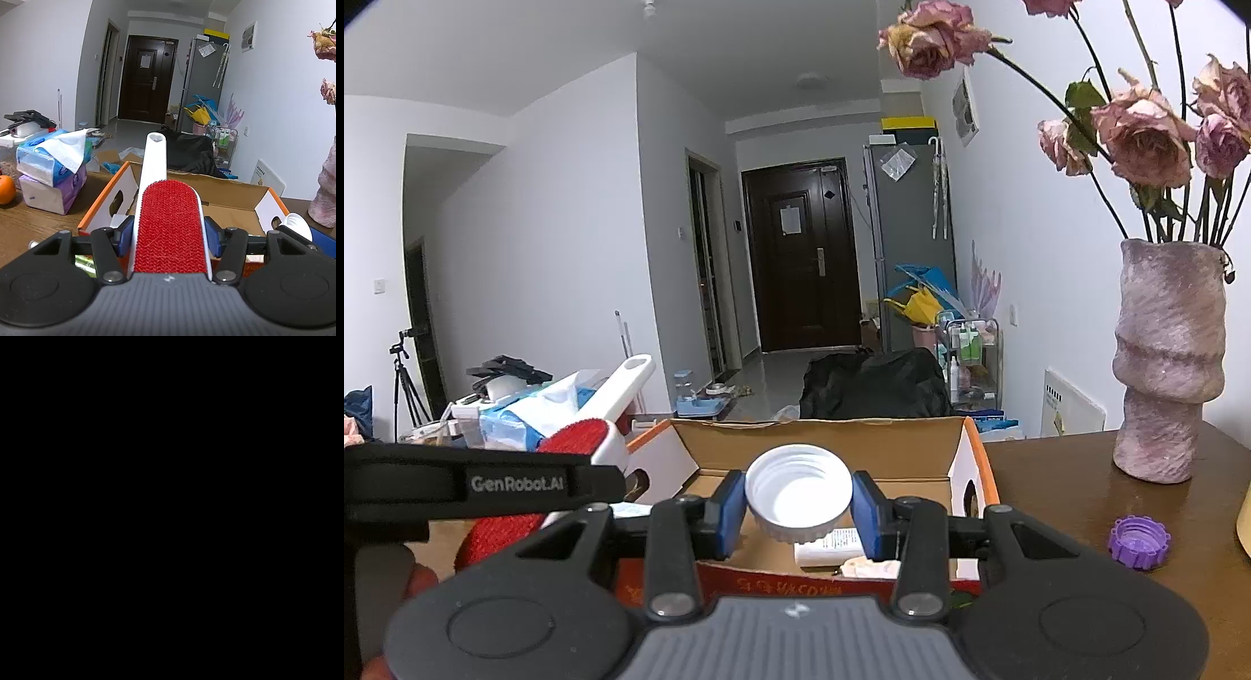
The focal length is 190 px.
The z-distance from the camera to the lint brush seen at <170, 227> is 11.8 cm.
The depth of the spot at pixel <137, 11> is 322.6 cm.
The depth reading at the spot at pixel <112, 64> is 337.3 cm.
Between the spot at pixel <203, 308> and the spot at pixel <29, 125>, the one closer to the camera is the spot at pixel <203, 308>.
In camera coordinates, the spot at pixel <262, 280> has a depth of 5.1 cm.
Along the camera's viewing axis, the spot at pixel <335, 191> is 34.7 cm out.
